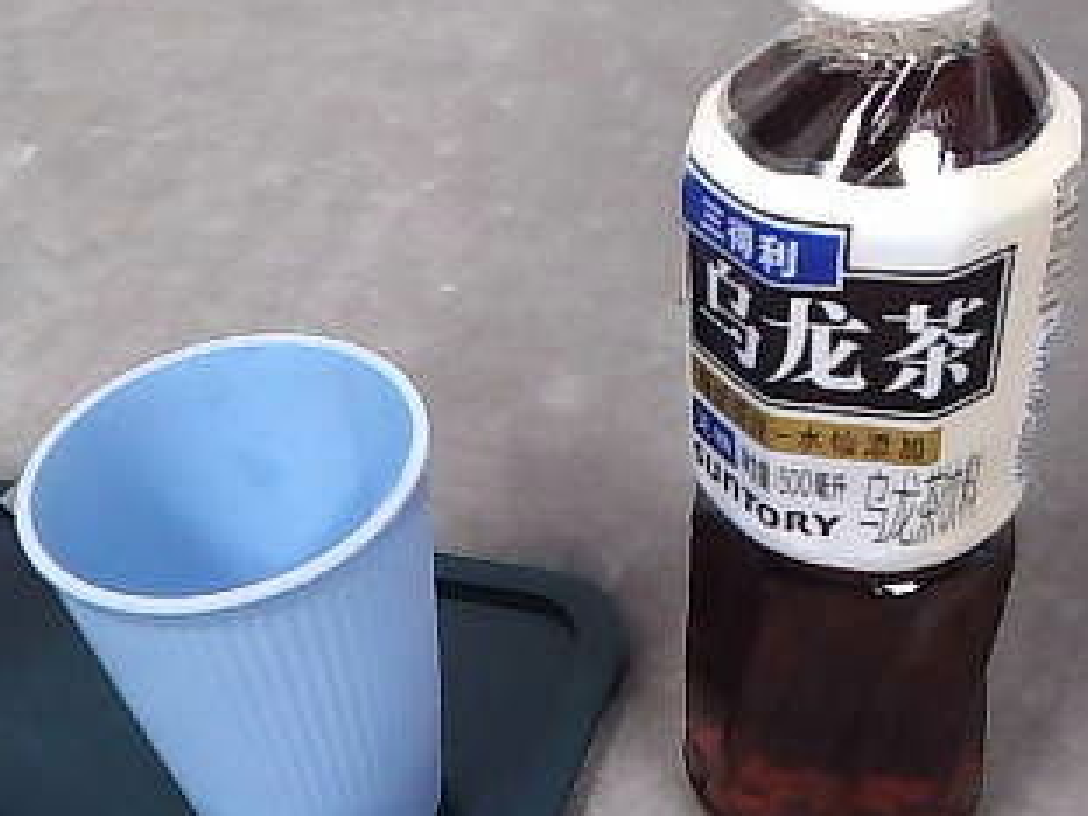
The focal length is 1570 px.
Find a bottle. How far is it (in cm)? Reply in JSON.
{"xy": [876, 190], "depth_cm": 22.2}
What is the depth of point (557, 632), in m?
0.401
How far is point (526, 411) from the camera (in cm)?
47.2
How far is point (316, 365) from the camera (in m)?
0.332
